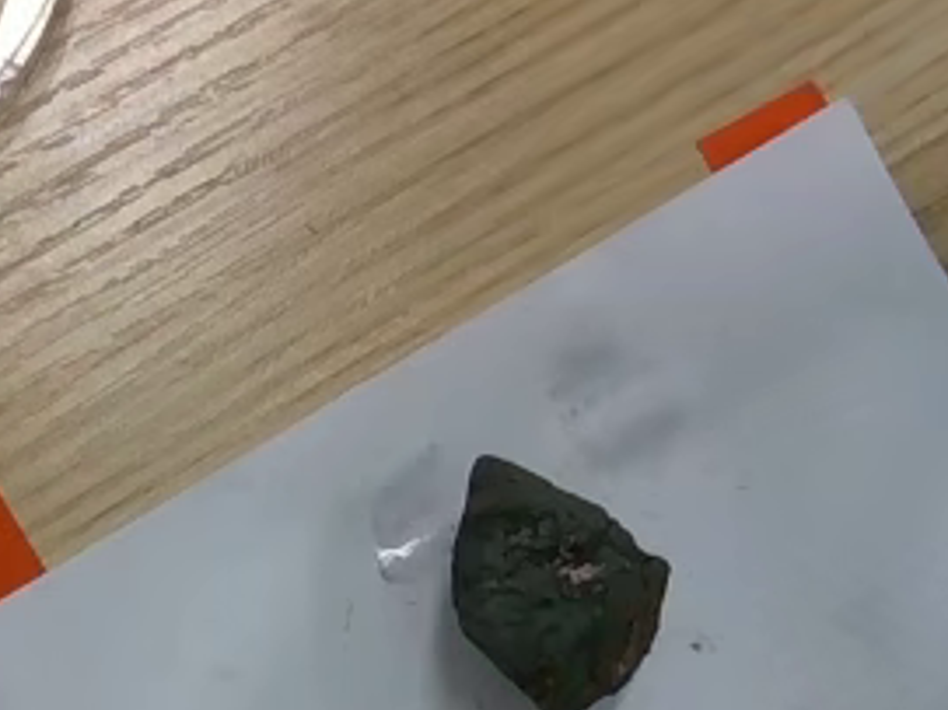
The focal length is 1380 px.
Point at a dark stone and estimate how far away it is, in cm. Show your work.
Location: (557, 582)
Opposite edges: (460, 517), (637, 665)
Apparent size = sqrt((637 - 460)^2 + (665 - 517)^2) = 231 px
Real size ≈ 2.5 cm
Distance from the camera = focal length * real size / apparent size = 1380 * 2.5 / 231 = 14.9 cm
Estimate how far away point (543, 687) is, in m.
0.143
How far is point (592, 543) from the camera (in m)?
0.142
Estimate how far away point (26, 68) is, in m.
0.162
